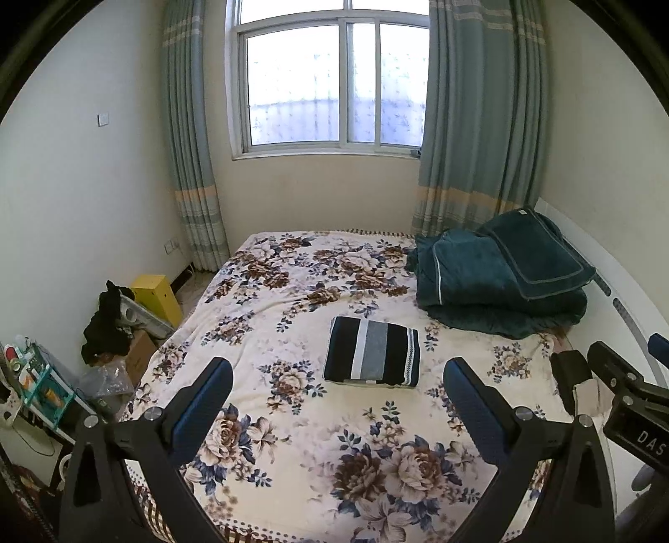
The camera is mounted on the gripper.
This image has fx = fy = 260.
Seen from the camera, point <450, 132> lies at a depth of 1.25 m.
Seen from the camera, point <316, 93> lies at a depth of 1.48 m.
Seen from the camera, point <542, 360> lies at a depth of 0.78 m.
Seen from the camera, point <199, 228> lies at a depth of 1.87 m.
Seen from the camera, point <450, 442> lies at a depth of 0.60 m.
